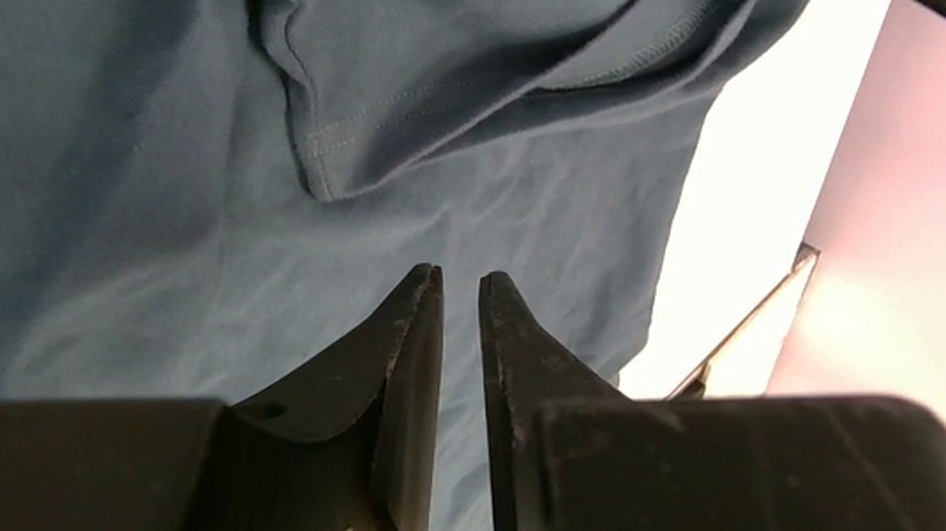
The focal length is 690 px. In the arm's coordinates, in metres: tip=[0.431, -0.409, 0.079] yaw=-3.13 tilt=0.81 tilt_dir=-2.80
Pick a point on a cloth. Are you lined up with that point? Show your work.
Cloth: pixel (286, 30)
Going straight down, the gripper lands at: (346, 181)
Gap right in the image ≈ -0.007 m
Gap up in the image ≈ 0.044 m
Image right, in the arm's axes = (cos(yaw), sin(yaw)) = (cos(-3.13), sin(-3.13)) = (-1.000, -0.012)
Image up, in the arm's axes = (-sin(yaw), cos(yaw)) = (0.012, -1.000)
Move = gap right × image right + gap up × image up = -0.007 × (-1.000, -0.012) + 0.044 × (0.012, -1.000) = (0.008, -0.044) m
New position = tip + move = (0.431, -0.409) + (0.008, -0.044) = (0.439, -0.453) m
Length of the move = √(0.008² + (-0.044)²) = 0.045 m
Lined up (within 0.02 m)? 0.045 ≥ 0.02, so no
